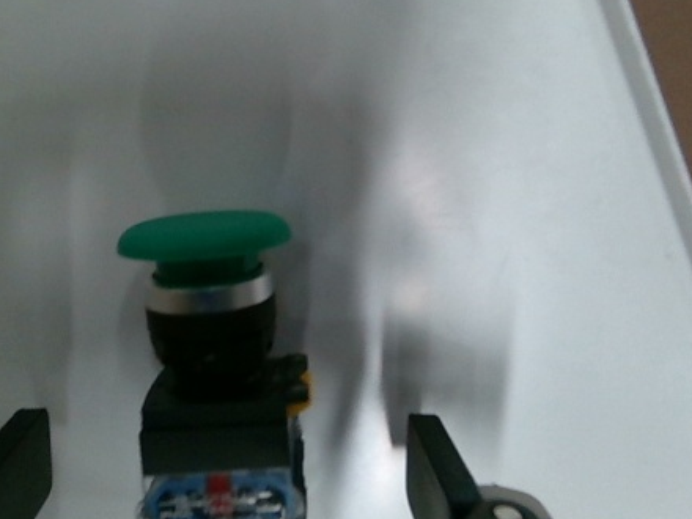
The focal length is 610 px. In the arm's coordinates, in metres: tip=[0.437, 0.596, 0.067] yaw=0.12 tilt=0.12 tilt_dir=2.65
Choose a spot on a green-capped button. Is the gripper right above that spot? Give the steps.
Green-capped button: pixel (195, 247)
Spot straight below the gripper: (234, 428)
Error right in the picture ≈ -0.002 m
Error up in the picture ≈ 0.053 m
Picture right, in the arm's axes = (cos(yaw), sin(yaw)) = (cos(0.12), sin(0.12)) = (0.993, 0.120)
Picture up, in the arm's axes = (-sin(yaw), cos(yaw)) = (-0.120, 0.993)
Move = error right × picture right + error up × picture up = -0.002 × (0.993, 0.120) + 0.053 × (-0.120, 0.993) = (-0.008, 0.052) m
New position = tip + move = (0.437, 0.596) + (-0.008, 0.052) = (0.429, 0.648) m
Length of the move = √((-0.008)² + 0.052²) = 0.053 m
Lined up (within 0.02 m)? 0.053 ≥ 0.02, so no
